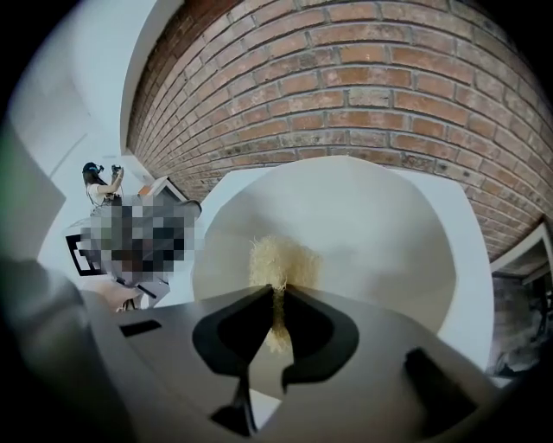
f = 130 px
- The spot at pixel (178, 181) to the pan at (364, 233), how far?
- 1678 millimeters
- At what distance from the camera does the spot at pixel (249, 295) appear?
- 86 millimeters
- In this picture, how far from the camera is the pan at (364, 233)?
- 209 millimeters
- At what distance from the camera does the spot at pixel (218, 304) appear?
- 64 millimeters
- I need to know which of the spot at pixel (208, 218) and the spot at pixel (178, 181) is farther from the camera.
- The spot at pixel (178, 181)
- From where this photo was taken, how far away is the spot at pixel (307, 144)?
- 424 millimeters
